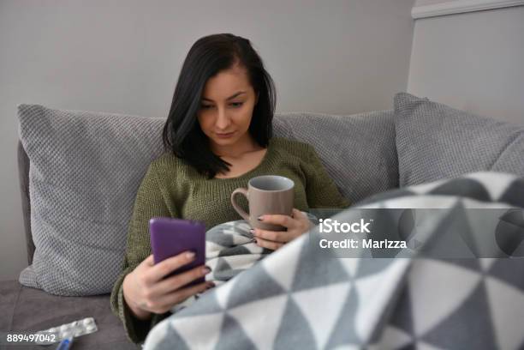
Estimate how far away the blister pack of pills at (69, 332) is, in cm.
89.1
